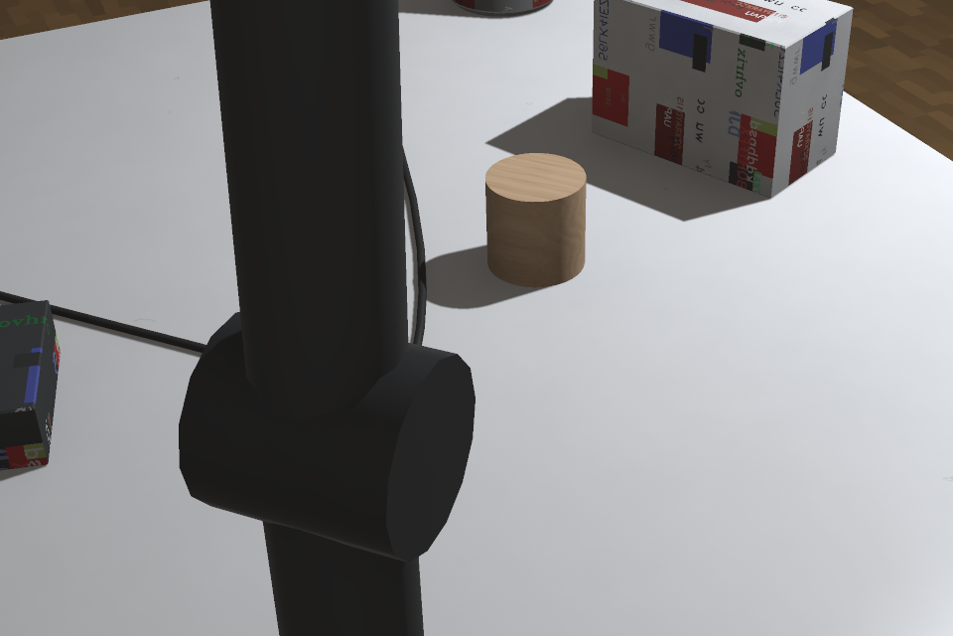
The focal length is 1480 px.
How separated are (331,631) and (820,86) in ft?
1.544

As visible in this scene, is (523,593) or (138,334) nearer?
(523,593)

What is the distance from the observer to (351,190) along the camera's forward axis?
1.061 ft

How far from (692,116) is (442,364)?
446 millimetres

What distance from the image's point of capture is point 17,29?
2647mm

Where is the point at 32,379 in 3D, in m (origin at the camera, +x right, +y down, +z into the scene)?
(-0.180, 0.025, 0.600)

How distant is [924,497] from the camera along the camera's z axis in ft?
1.871

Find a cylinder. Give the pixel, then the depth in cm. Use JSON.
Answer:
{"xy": [535, 219], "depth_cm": 67.9}

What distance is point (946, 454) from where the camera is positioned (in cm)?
59.1

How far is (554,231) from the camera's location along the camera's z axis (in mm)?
684

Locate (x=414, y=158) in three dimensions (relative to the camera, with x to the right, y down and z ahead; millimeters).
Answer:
(-34, -87, 810)

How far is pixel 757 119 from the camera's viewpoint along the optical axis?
74.5cm

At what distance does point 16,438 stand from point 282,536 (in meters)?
0.252

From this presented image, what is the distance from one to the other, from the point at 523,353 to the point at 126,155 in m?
0.291

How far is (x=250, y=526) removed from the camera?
567 millimetres

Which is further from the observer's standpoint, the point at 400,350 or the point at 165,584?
the point at 165,584

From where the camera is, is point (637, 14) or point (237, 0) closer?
point (237, 0)

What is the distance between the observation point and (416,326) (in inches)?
26.39
